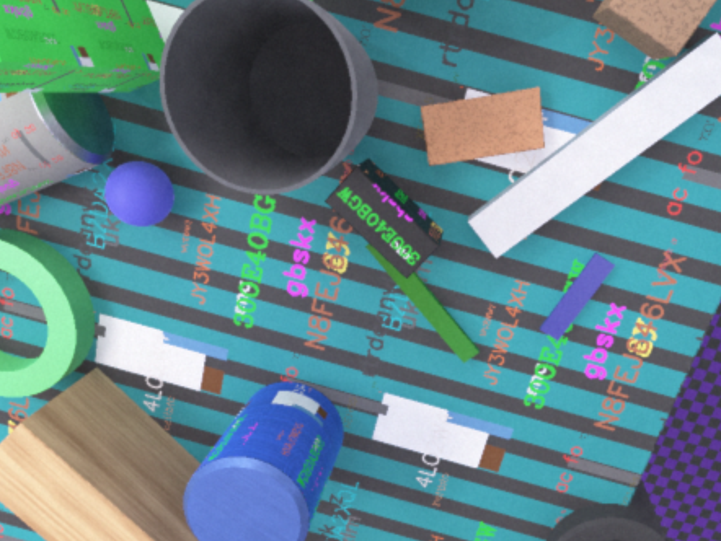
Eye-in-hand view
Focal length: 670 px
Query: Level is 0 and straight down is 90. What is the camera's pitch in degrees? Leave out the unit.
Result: 72
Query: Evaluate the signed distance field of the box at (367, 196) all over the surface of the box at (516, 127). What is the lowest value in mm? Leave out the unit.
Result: 23
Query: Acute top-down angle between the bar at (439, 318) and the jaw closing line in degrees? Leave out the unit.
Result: 52
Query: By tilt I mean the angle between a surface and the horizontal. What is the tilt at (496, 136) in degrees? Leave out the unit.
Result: 0
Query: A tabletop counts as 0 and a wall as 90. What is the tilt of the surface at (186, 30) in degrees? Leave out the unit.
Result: 88
